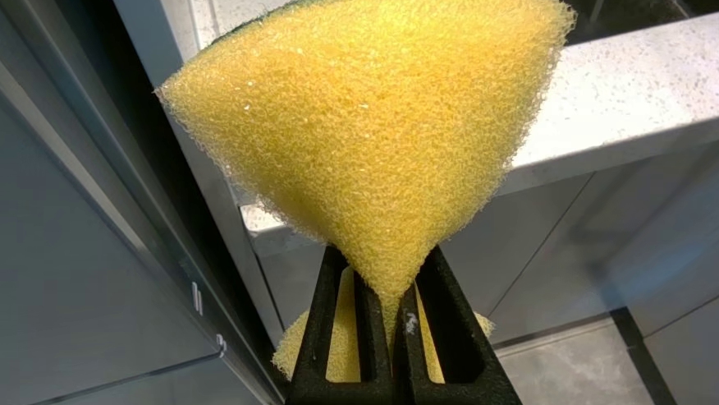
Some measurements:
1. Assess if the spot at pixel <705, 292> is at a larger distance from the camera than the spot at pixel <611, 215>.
Yes
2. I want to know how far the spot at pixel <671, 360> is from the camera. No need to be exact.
Around 102 centimeters
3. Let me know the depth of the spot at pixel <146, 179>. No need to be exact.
Around 27 centimeters
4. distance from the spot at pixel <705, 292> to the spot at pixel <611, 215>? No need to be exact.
Around 47 centimeters
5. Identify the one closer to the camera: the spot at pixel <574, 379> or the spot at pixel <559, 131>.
The spot at pixel <559, 131>
